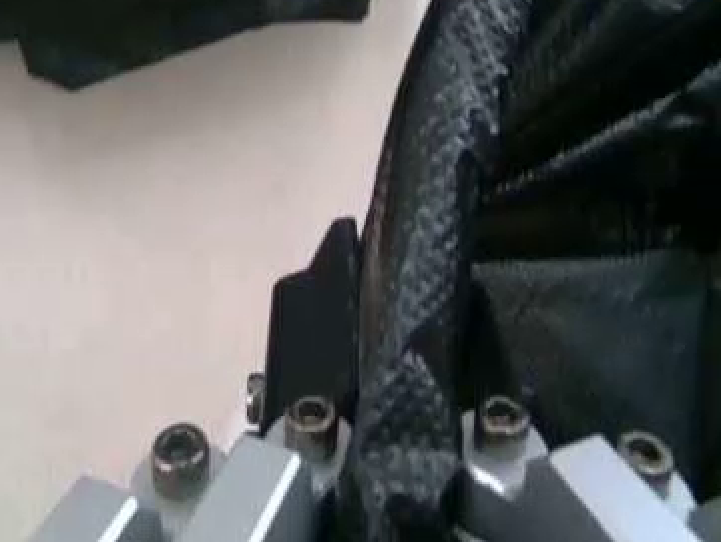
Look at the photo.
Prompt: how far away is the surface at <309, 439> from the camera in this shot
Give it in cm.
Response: 9.2

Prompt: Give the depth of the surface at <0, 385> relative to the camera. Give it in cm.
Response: 37.4

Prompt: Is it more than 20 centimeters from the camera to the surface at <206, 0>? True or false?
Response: true

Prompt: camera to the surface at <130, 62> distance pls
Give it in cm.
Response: 33.0

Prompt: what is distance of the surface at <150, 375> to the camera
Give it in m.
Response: 0.440

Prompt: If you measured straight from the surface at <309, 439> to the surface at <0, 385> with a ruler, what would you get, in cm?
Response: 35.4

